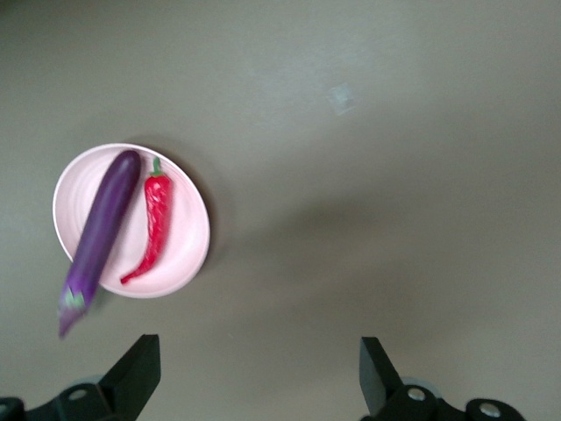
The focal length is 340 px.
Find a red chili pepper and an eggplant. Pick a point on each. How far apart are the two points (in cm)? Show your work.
Red chili pepper: at (159, 184), depth ~ 40.9 cm
Eggplant: at (116, 190), depth ~ 39.9 cm
Offset in the image plane ~ 4.8 cm
Depth offset = 40.9 - 39.9 = 1.0 cm
Straight-line distance = sqrt(offset in the image plane**2 + depth offset**2) = sqrt(4.8**2 + 1.0**2) = 4.9 cm
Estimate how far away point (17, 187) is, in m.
0.444
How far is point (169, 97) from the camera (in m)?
0.395
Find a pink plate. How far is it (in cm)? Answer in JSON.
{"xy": [181, 259], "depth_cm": 45.4}
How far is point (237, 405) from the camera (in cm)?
53.4
